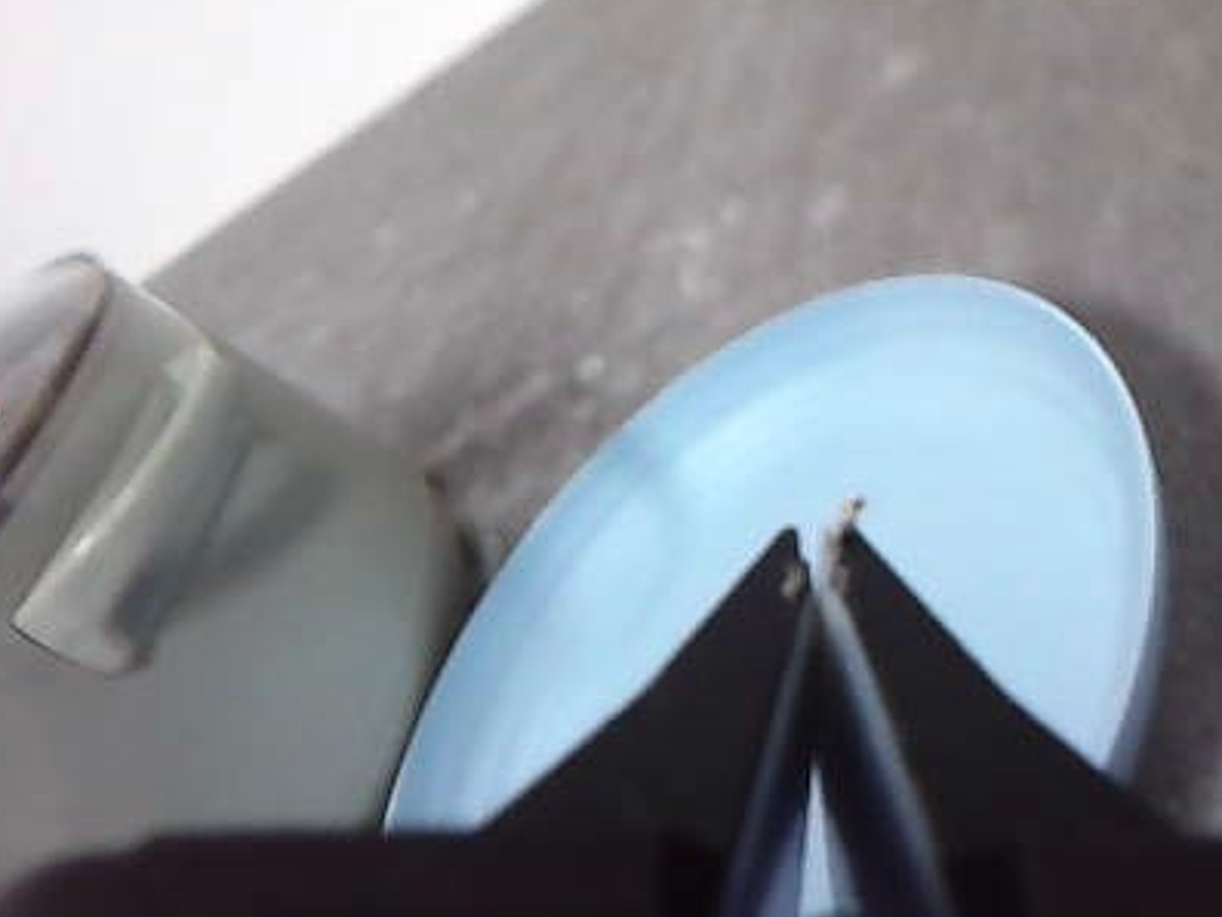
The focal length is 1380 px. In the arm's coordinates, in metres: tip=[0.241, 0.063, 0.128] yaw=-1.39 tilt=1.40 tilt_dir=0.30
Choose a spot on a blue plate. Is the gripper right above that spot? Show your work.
Blue plate: at (983, 460)
Where the gripper would land: below the picture
Gap right in the picture ≈ -0.030 m
Gap up in the picture ≈ 0.141 m
Picture right, in the arm's axes = (cos(yaw), sin(yaw)) = (cos(-1.39), sin(-1.39)) = (0.180, -0.984)
Picture up, in the arm's axes = (-sin(yaw), cos(yaw)) = (0.984, 0.180)
Move = gap right · picture right + gap up · picture up = -0.030 · (0.180, -0.984) + 0.141 · (0.984, 0.180) = (0.133, 0.055) m
New position = tip + move = (0.241, 0.063) + (0.133, 0.055) = (0.374, 0.118) m
Length of the move = √(0.133² + 0.055²) = 0.144 m
Lined up (within 0.02 m)? 0.144 ≥ 0.02, so no
